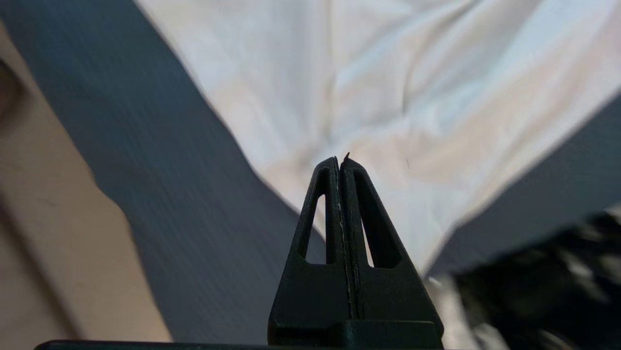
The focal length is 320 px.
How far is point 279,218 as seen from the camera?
23.0 centimetres

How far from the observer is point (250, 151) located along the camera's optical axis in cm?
21.0

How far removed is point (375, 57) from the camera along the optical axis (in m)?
0.205

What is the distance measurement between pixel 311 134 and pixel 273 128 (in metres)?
0.025

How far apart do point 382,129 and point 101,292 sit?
26.7cm

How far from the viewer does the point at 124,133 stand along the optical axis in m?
0.220

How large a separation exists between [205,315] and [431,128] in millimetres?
237

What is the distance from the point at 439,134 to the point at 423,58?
5.2 centimetres

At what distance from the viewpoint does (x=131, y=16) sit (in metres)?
0.211

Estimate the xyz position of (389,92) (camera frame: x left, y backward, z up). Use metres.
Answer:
(-0.052, -0.210, 0.058)

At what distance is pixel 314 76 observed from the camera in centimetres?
20.2

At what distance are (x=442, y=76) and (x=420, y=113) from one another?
0.028 m

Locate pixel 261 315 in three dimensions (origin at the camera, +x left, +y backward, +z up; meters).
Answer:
(0.042, -0.268, -0.115)

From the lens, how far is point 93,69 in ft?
0.709

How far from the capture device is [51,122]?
0.228m

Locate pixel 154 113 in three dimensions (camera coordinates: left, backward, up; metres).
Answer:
(0.107, -0.216, 0.046)

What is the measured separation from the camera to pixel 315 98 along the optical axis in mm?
203

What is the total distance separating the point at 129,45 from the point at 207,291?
0.635ft
